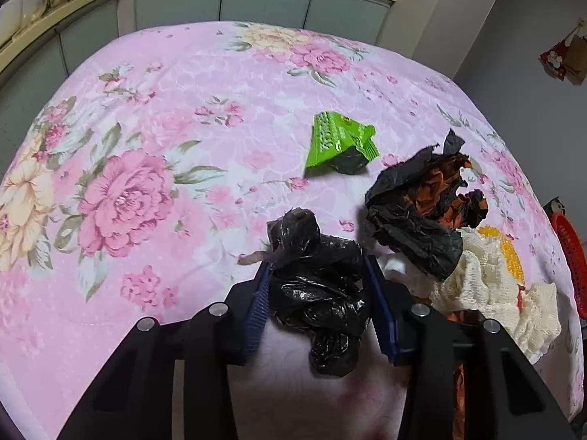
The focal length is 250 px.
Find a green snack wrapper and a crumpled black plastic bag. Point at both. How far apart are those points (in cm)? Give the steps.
Green snack wrapper: at (338, 142), depth ≈ 16.0 cm
Crumpled black plastic bag: at (317, 294), depth ≈ 9.3 cm
Gap in the image plane ≈ 7.7 cm
Depth gap = 16.0 - 9.3 = 6.7 cm
Straight-line distance = √(gap in the image plane² + depth gap²) = √(7.7² + 6.7²) = 10.2 cm
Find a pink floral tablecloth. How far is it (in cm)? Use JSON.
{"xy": [156, 136], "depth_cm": 15.6}
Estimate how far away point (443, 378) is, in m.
0.044
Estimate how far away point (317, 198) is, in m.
0.163
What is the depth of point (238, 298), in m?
0.085
